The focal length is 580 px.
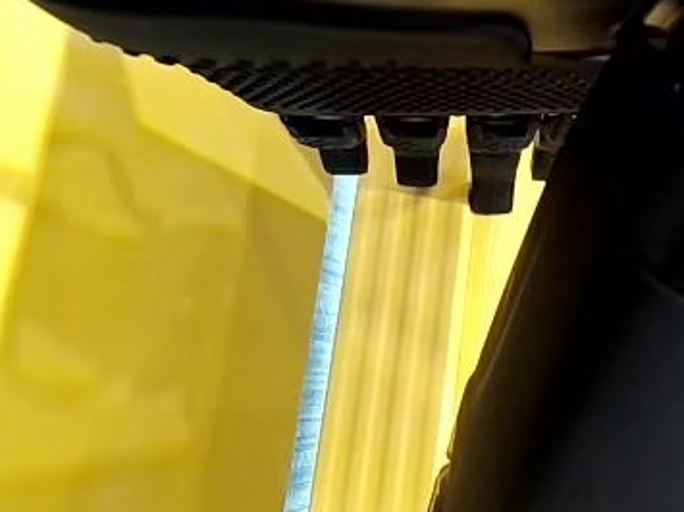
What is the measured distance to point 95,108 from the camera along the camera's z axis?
584 millimetres

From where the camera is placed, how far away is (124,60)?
1.985 ft

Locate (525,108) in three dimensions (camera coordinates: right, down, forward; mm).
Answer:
(28, -23, 87)

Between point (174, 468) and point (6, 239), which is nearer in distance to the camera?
point (6, 239)

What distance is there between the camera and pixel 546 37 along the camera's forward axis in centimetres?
5.8

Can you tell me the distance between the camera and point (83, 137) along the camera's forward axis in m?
0.575

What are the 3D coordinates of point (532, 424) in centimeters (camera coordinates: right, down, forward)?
(2.5, 2.2, 7.4)

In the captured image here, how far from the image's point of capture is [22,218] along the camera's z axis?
0.536m

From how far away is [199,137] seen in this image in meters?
0.653

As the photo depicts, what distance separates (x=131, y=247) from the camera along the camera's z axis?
59.3 centimetres

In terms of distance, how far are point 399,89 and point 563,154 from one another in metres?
0.032

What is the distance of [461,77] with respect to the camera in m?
0.079

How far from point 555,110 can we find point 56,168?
0.546 metres

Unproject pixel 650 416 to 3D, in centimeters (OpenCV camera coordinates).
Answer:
(3.6, 1.9, 6.3)

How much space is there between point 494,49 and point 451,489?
0.070 m

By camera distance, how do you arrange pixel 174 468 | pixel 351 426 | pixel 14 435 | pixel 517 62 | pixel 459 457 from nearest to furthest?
pixel 517 62 → pixel 459 457 → pixel 351 426 → pixel 14 435 → pixel 174 468

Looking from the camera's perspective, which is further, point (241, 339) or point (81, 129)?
point (241, 339)

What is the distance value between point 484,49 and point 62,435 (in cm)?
56.0

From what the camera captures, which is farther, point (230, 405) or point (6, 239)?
point (230, 405)

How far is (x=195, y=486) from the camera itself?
61.8cm

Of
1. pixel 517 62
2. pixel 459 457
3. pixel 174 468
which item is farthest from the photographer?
pixel 174 468

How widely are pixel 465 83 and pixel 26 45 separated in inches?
22.67

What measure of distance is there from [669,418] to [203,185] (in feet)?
2.044
